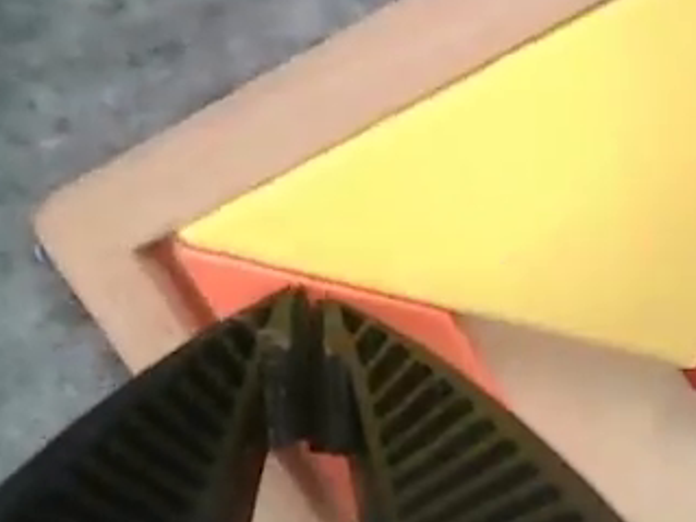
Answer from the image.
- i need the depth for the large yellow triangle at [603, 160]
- 4.7 in.
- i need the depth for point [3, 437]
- 5.4 in.
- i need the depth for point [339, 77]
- 4.4 in.
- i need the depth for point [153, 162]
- 4.5 in.
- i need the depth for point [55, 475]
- 3.7 in.
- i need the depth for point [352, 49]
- 4.3 in.
